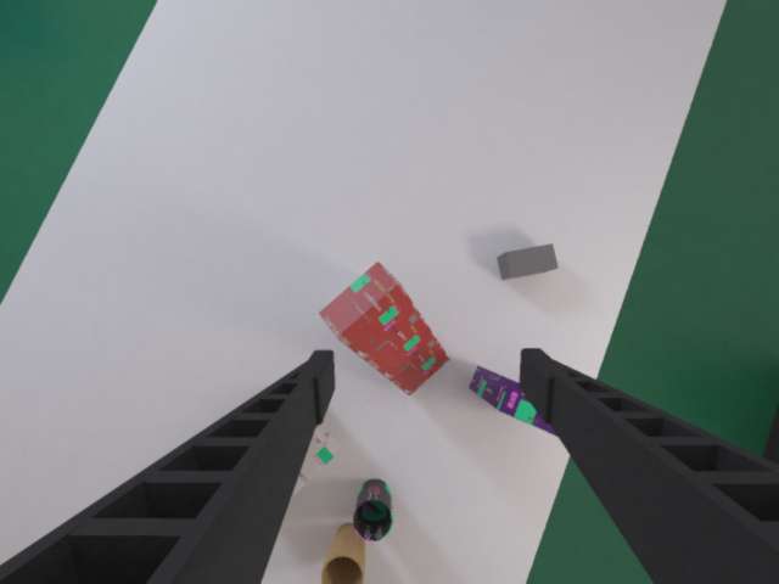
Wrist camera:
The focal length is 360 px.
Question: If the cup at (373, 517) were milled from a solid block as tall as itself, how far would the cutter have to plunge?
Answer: ~2.2 inches

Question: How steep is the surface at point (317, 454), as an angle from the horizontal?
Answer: ~0 degrees

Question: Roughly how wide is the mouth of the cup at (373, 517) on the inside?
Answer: ~1.7 inches

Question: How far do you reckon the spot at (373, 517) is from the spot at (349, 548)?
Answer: ~2.1 inches

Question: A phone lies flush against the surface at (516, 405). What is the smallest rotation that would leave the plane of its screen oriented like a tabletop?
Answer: ~0 degrees

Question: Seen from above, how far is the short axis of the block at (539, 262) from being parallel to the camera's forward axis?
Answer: ~11 degrees

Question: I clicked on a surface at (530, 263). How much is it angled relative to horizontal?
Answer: ~0 degrees

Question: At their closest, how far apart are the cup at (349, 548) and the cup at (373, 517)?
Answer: ~0.6 inches

